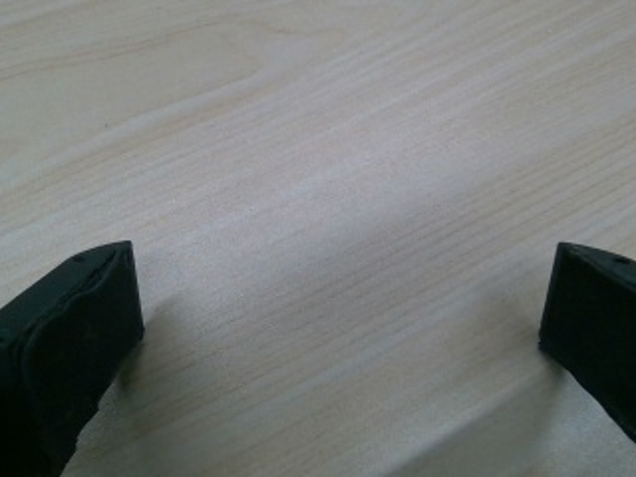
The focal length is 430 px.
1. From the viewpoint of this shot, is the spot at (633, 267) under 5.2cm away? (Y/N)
N
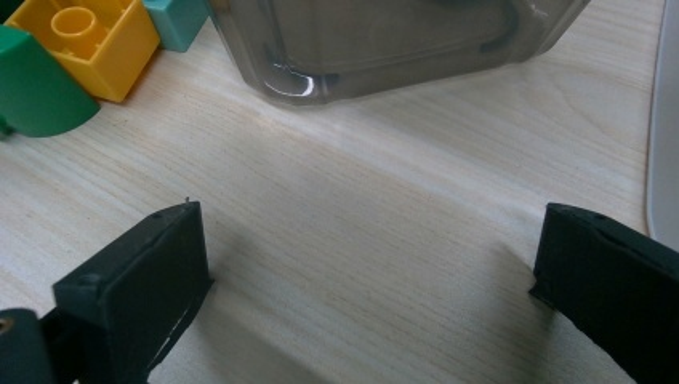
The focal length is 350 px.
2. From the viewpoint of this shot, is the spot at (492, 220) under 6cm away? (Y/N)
N
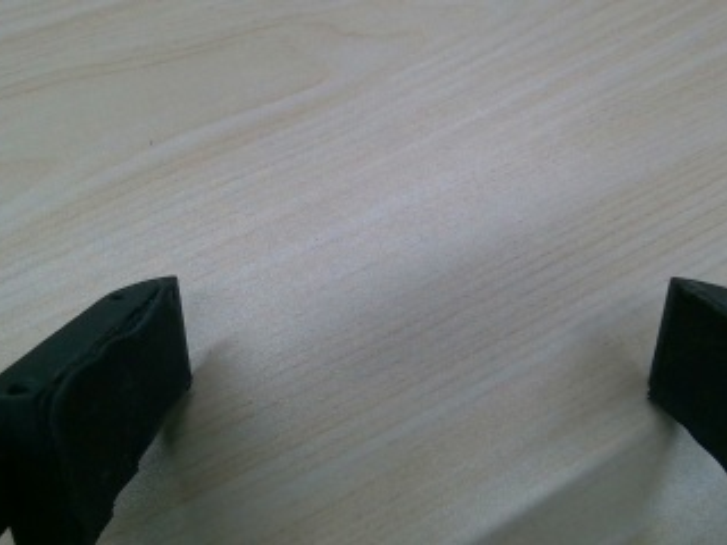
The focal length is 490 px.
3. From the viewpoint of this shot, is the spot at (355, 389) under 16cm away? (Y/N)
Y
